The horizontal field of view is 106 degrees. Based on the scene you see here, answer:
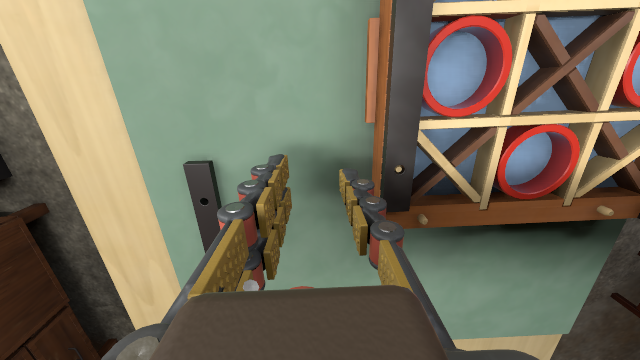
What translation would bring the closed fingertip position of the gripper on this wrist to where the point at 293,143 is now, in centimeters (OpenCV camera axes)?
(-2.2, -4.3, 6.1)

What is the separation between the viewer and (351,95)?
21.5 centimetres

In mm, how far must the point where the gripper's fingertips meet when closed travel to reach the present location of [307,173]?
75

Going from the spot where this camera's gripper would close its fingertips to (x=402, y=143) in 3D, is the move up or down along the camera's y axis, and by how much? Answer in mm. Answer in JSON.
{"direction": "up", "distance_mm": 37}

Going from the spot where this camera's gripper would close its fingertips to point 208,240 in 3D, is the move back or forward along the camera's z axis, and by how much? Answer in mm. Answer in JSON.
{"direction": "forward", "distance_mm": 89}

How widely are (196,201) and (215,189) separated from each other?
23 mm

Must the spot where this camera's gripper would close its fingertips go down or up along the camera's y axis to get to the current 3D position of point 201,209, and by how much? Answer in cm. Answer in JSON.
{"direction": "down", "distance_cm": 2.1}

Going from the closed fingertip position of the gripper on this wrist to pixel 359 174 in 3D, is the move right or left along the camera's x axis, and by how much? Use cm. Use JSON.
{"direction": "right", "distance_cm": 4.3}

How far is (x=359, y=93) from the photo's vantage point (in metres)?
0.215

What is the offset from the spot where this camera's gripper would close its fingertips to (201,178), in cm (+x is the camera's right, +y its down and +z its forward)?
(-10.9, -1.0, 6.2)

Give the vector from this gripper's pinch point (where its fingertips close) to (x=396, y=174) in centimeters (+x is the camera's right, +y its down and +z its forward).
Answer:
(6.7, -1.3, 3.0)

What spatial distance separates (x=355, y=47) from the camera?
20.1 centimetres

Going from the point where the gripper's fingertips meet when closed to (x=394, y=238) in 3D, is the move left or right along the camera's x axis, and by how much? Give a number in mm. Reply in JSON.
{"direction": "right", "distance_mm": 35}

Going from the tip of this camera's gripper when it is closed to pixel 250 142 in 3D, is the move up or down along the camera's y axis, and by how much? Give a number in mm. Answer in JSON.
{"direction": "up", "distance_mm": 44}

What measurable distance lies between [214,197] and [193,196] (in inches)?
0.80

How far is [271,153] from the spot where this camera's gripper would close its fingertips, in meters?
0.085

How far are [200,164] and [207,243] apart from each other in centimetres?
8.9

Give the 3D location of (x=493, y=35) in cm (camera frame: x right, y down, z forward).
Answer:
(12.4, -10.4, 17.4)

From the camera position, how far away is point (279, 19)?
0.192 m

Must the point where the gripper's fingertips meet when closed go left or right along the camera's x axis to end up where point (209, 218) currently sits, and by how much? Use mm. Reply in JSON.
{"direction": "left", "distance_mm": 109}
